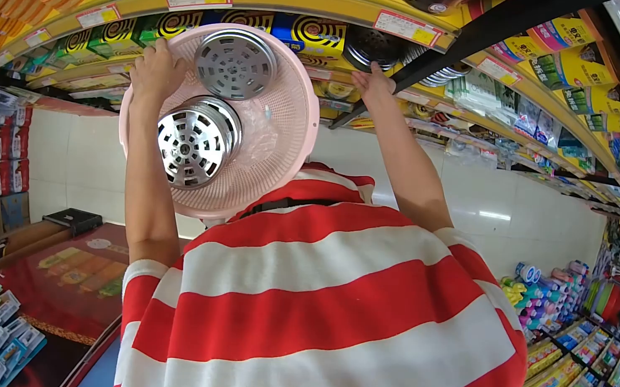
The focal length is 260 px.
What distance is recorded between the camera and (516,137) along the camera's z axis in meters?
0.581

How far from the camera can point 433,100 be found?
1.860 feet

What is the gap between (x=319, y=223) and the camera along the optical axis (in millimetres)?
272

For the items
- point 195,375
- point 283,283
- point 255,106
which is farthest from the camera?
point 255,106

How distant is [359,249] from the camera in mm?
230

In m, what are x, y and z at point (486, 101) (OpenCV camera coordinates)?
(0.442, -0.233, 0.502)

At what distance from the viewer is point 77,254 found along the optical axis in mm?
793

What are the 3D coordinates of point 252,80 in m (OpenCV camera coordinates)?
(-0.096, -0.194, 0.402)

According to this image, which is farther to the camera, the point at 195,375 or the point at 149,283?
the point at 149,283

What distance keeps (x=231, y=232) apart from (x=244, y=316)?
106mm

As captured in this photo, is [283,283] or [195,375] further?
[283,283]

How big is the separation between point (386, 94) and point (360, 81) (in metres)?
0.110

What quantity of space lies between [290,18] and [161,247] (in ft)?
1.439

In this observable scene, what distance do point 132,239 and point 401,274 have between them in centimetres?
30.9

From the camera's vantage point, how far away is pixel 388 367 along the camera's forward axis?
13.6 cm

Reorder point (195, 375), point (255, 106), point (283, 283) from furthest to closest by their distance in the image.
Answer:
point (255, 106) → point (283, 283) → point (195, 375)

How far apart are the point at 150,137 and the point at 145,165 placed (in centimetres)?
3.6

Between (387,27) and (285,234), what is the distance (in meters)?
0.300

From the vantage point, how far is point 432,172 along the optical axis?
35.9 centimetres

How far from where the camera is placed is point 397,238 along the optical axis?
0.779 ft

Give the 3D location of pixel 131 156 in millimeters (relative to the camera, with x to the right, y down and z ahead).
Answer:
(-226, -50, 269)

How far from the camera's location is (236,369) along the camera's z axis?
14.3 centimetres
